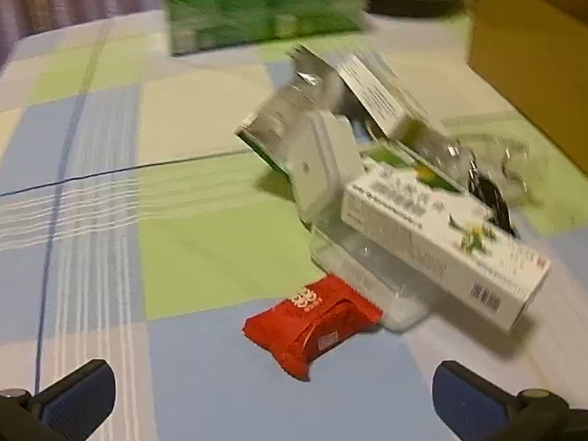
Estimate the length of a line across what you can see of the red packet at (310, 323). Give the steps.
Real size ≈ 6.1 cm
Edges: (270, 354), (355, 290)
Size in the image = √((355 - 270)² + (354 - 290)²) = 106 px
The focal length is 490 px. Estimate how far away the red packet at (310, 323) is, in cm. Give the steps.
Distance = focal length · real size / size in the image = 490 · 6.1 / 106 = 28.2 cm
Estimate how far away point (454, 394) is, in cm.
11.8
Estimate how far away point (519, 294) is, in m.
0.224
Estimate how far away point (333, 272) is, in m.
0.307
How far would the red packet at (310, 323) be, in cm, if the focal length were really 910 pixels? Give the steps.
Distance = focal length · real size / size in the image = 910 · 6.1 / 106 = 52.4 cm
